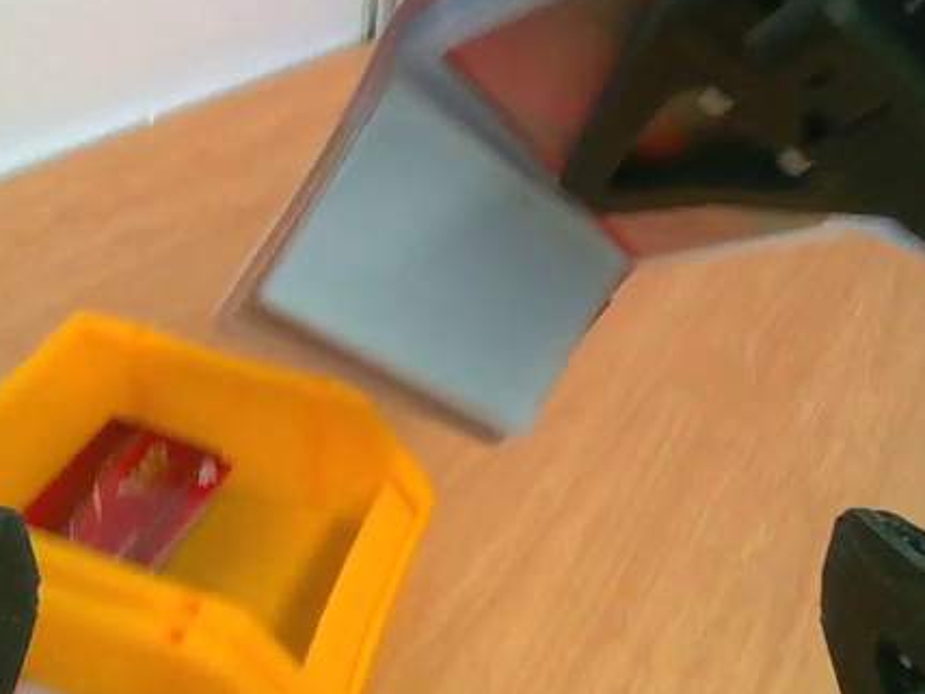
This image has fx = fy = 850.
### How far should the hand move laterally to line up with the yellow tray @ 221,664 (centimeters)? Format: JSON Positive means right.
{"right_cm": -7}

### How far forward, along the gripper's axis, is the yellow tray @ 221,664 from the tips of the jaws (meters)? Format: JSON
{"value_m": 0.11}

